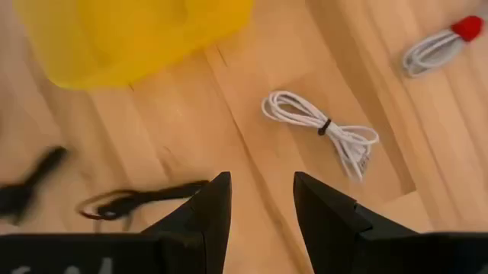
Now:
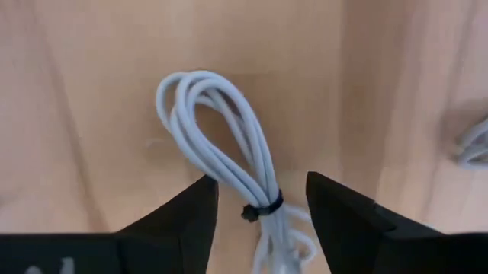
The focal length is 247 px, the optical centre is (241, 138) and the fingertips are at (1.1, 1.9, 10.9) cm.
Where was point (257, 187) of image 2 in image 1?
[316, 119]
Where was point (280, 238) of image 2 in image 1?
[345, 136]
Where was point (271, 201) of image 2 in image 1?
[325, 121]
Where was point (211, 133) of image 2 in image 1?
[289, 110]
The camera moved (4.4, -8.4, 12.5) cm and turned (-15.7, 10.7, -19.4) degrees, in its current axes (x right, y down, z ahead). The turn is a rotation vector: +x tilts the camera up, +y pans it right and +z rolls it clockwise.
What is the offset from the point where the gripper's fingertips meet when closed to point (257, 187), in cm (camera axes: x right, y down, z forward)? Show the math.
Same point in image 1: (316, 119)
Lens distortion: small
Without the rotation = (316, 119) rotated by (15.7, -10.7, 19.4) degrees = (284, 70)
Disparity in y = 70 - 187 = -117 px
Pixels from centre = 70 - 138 = -68 px
Depth = (focal length × move down - pixels from centre × move ahead) / disparity = (247 × (-8.4) - (-68) × 12.5) / (-117) = (-2074.8 - (-850)) / (-117) = -1224.8 / (-117) = 10.5 cm
Right of the camera = (x - centre x) × depth / focal length = (257 - 241) × 10.5 / 247 = 0.7 cm
Down from the camera = (y - centre y) × depth / focal length = (187 - 138) × 10.5 / 247 = 2.1 cm
From the fingertips = (right, down, depth) - fingertips = (0.7, 2.1, 10.5) - (1.1, 1.9, 10.9) = (-0.4, 0.2, -0.4) cm
Between the fingers? yes
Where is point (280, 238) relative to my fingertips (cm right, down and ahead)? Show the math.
Same point in image 1: (345, 136)
Lens distortion: small
Without the rotation = (345, 136) rotated by (15.7, -10.7, 19.4) degrees = (302, 96)
Disparity in y = 96 - 238 = -142 px
Pixels from centre = 96 - 138 = -42 px
Depth = (focal length × move down - pixels from centre × move ahead) / disparity = (247 × (-8.4) - (-42) × 12.5) / (-142) = (-2074.8 - (-525)) / (-142) = -1549.8 / (-142) = 10.9 cm
Right of the camera = (x - centre x) × depth / focal length = (280 - 241) × 10.9 / 247 = 1.7 cm
Down from the camera = (y - centre y) × depth / focal length = (238 - 138) × 10.9 / 247 = 4.4 cm
From the fingertips = (right, down, depth) - fingertips = (1.7, 4.4, 10.9) - (1.1, 1.9, 10.9) = (0.6, 2.5, 0.0) cm
Between the fingers? no
